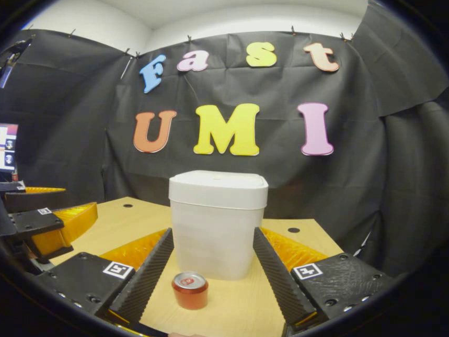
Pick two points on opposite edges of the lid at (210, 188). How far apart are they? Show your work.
Physical size ≈ 19.2 cm
Edge pixels: (168, 186), (267, 192)
Size in the image = √((267 - 168)² + (192 - 186)²) = 99 px
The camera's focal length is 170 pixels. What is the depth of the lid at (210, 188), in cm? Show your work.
Distance = focal length × physical size / size in the image = 170 × 19.2 / 99 = 33.0 cm
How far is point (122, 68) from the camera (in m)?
1.088
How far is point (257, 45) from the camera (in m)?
0.843
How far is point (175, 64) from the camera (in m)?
1.016
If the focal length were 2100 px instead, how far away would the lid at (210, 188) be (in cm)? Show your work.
Distance = focal length × physical size / size in the image = 2100 × 19.2 / 99 = 407.3 cm
